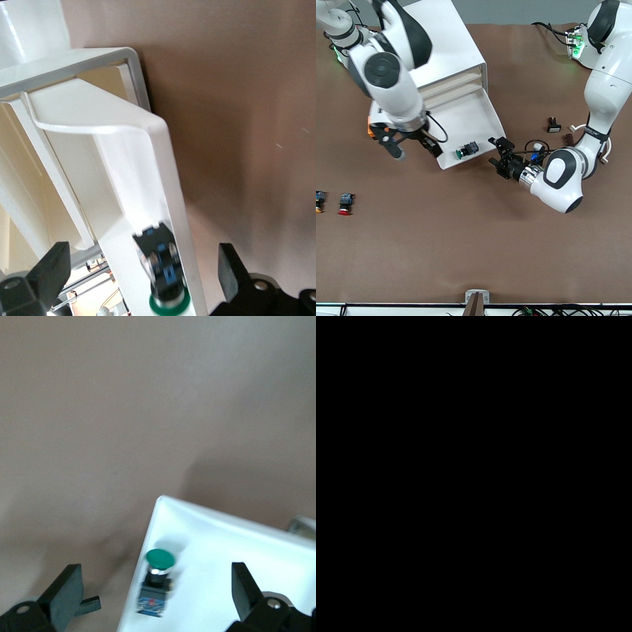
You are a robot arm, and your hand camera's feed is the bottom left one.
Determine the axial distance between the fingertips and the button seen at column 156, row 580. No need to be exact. It's 15 cm.
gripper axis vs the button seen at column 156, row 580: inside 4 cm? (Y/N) N.
